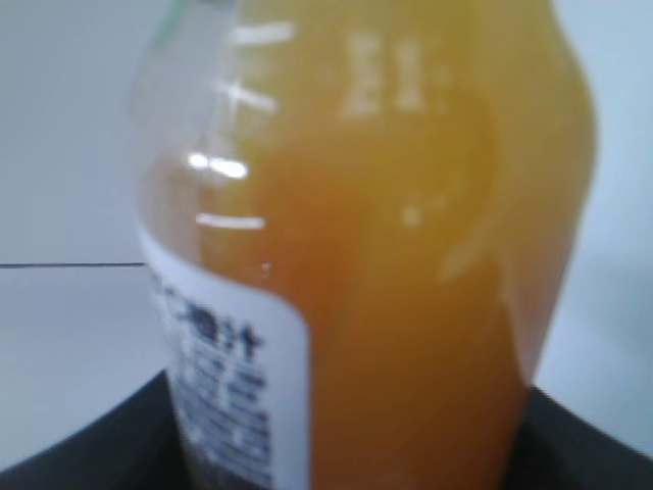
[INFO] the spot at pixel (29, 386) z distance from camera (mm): 327
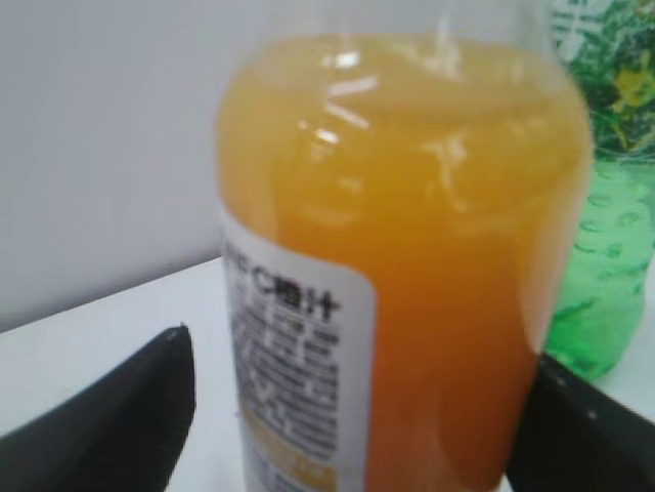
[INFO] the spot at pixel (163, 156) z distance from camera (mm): 216
